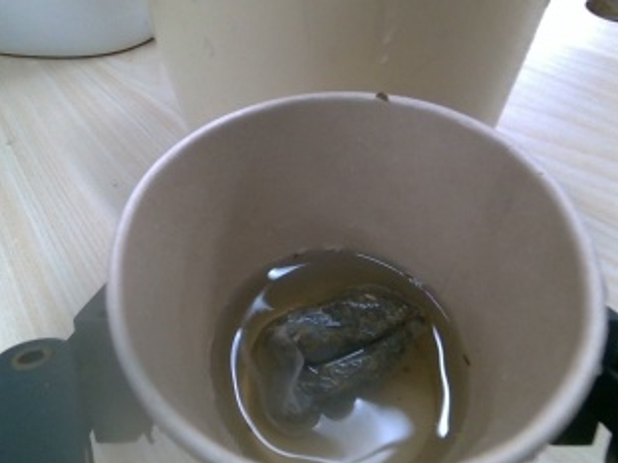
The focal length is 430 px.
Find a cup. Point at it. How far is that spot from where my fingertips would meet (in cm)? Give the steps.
Where the fingertips would meet: at (319, 263), depth ≈ 11.2 cm
Cup: at (253, 52), depth ≈ 11.8 cm
Ahead = object depth - fingertip depth = 11.8 - 11.2 = 0.6 cm
Right of the fingertips ≈ -1.8 cm
Down from the fingertips ≈ -5.7 cm
Straight-line distance = sqrt(ahead^2 + right^2 + down^2) = sqrt(0.6^2 + (-1.8)^2 + (-5.7)^2) = 6.0 cm
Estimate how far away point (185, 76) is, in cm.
15.0
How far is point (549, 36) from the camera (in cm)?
26.7
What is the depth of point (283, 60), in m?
0.12
